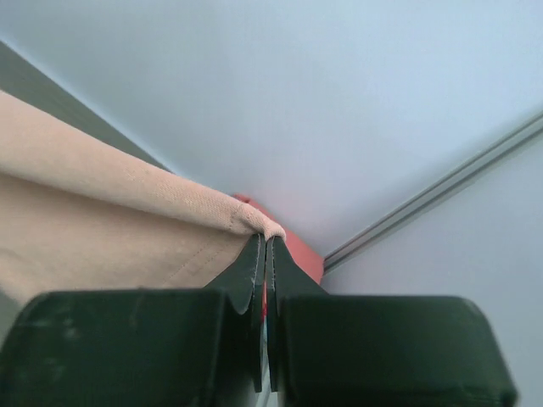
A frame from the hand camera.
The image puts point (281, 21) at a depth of 57 cm.
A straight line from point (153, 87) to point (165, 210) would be 65 cm long.
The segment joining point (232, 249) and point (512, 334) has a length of 37 cm.
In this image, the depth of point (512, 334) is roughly 36 cm.
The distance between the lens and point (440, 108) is 59 cm.
